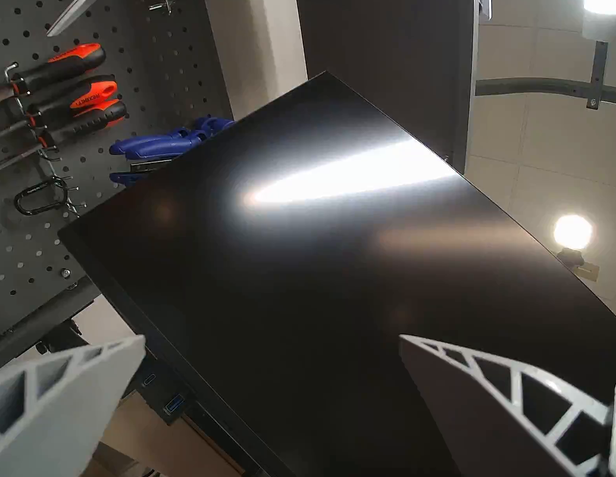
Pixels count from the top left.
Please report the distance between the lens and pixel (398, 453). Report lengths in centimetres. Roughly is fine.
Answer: 26 cm.
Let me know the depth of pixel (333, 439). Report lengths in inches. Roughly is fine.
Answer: 10 in.
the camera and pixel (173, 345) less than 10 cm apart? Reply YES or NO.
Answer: NO.
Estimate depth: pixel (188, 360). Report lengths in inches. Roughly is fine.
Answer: 10 in.
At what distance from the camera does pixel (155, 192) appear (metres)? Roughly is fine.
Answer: 0.32 m.
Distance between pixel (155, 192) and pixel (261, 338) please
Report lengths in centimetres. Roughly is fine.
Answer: 16 cm.
